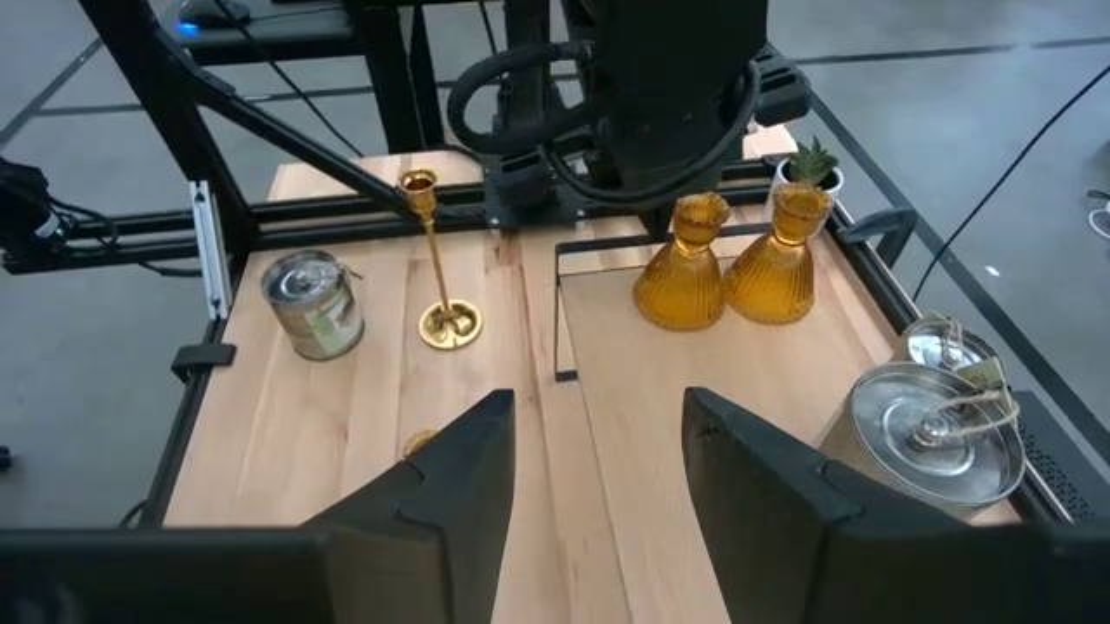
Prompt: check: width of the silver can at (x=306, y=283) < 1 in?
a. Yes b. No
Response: b

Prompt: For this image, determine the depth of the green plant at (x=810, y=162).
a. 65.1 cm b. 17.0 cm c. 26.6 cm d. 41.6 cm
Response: a

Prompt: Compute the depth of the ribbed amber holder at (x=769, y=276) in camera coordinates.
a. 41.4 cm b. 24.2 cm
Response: a

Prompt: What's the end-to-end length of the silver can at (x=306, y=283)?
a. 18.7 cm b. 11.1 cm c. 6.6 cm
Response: b

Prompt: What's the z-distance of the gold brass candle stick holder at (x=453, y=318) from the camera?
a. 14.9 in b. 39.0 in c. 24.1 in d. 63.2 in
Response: c

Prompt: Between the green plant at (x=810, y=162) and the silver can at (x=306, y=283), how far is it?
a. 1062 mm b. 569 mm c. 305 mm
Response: b

